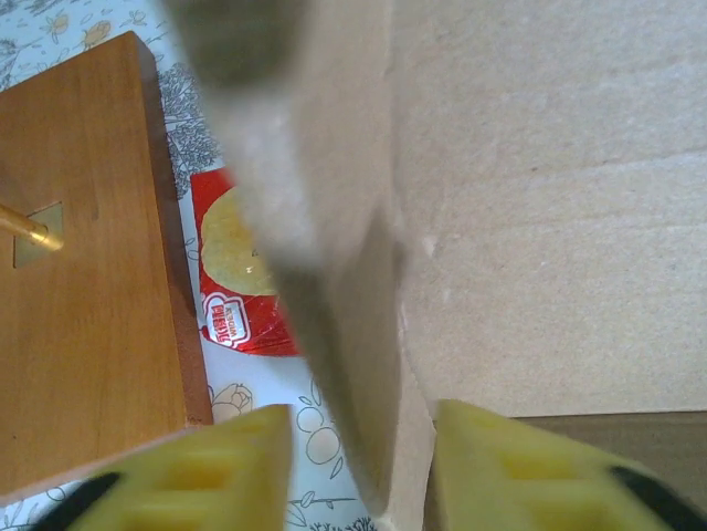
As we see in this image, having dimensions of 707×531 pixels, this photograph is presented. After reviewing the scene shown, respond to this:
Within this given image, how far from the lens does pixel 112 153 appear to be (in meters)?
0.200

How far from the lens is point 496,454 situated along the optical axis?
0.069 m

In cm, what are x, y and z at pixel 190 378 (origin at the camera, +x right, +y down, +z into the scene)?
(-6.1, 4.1, 15.7)

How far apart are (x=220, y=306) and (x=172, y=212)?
0.220 feet

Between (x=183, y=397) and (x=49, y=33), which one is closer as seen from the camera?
(x=183, y=397)

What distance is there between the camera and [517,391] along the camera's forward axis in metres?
0.137

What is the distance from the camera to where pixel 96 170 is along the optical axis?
198 mm

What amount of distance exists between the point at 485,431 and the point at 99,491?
0.061 m

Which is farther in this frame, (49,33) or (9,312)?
(49,33)

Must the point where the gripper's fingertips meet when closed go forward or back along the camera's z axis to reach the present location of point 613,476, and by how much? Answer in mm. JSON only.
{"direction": "back", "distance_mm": 33}

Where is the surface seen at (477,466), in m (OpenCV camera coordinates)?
(0.018, 0.030, 0.064)

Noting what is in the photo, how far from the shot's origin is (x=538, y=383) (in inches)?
5.32

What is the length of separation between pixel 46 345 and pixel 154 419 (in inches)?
2.41

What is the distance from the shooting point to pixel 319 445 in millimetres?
150

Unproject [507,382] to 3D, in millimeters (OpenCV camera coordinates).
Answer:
(48, 37, 137)

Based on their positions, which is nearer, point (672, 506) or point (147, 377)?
point (672, 506)

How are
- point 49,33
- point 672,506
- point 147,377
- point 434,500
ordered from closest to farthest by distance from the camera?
point 672,506
point 434,500
point 147,377
point 49,33

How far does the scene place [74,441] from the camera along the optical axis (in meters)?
0.152

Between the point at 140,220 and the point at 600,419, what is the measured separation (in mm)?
186

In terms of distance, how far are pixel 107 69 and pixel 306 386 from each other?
19.5cm

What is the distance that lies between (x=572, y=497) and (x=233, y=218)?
143mm

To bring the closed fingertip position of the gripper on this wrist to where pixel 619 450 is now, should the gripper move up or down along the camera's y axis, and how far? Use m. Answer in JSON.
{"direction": "down", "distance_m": 0.021}

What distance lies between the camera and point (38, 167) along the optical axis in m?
0.208

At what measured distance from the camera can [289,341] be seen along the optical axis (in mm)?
152

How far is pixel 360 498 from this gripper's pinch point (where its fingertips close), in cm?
6.2

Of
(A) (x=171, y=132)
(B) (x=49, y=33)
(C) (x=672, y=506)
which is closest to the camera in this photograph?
(C) (x=672, y=506)

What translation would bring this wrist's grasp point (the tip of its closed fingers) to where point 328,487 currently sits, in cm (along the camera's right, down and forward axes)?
(-1.1, 4.0, 5.1)
